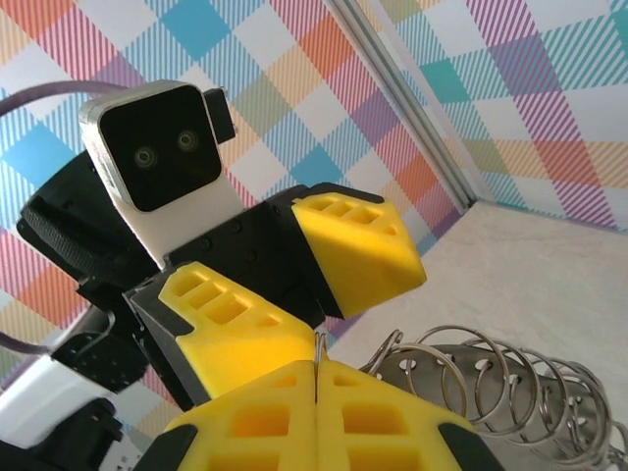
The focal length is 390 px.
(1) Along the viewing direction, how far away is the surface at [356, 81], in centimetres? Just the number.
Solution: 78.5
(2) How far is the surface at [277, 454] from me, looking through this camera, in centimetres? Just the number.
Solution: 5.8
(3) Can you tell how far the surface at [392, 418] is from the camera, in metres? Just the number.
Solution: 0.070
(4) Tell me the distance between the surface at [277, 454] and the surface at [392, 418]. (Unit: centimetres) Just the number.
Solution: 2.3
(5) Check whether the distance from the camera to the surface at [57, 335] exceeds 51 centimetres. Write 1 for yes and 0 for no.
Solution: 1
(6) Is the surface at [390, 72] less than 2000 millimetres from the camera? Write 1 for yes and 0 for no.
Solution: 1
